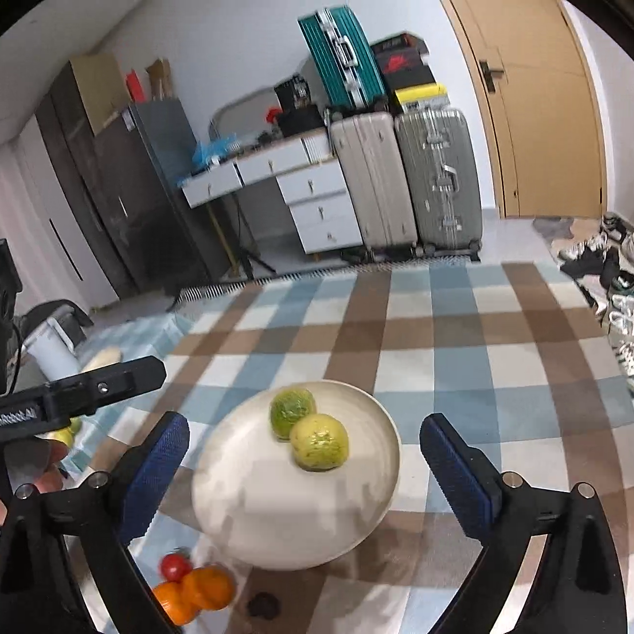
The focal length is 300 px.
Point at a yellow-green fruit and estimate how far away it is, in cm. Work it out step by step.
Pixel: (319, 437)
Edges: (292, 448), (347, 435)
Apparent size = √((347 − 292)² + (448 − 435)²) = 57 px
Physical size ≈ 5.0 cm
Depth = focal length × physical size ÷ apparent size = 300 × 5.0 ÷ 57 = 26.3 cm
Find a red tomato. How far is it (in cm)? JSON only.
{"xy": [175, 566], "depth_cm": 19.1}
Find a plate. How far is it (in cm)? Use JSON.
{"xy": [272, 513], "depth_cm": 24.4}
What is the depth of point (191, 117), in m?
1.757
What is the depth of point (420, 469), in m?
0.237
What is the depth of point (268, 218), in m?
2.116
